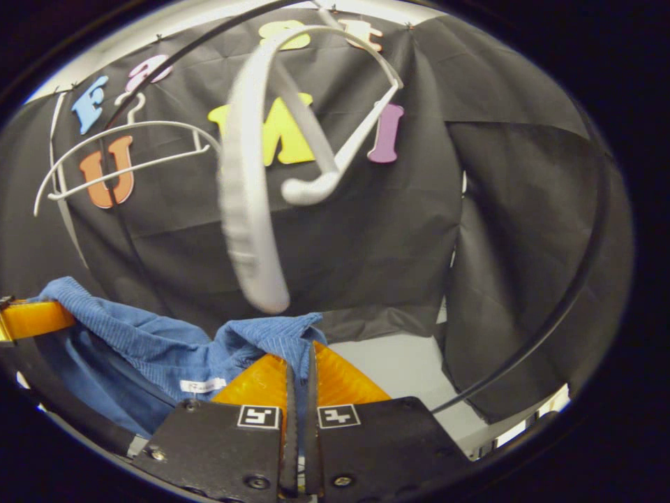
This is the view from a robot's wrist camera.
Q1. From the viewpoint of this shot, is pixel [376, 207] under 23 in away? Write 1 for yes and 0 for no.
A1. 0

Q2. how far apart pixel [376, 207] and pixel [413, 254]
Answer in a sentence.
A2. In the real scene, pixel [376, 207] and pixel [413, 254] are separated by 13.3 in, point to point.

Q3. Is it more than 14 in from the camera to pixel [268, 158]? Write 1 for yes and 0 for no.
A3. 1

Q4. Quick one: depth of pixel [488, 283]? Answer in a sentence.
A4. From where the picture was taken, pixel [488, 283] is about 29.7 in away.

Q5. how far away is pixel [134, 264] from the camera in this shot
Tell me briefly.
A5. By my estimate, pixel [134, 264] is 30.3 in from the camera.

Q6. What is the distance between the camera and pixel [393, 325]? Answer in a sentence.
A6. The distance between the camera and pixel [393, 325] comes out to 54.3 in.

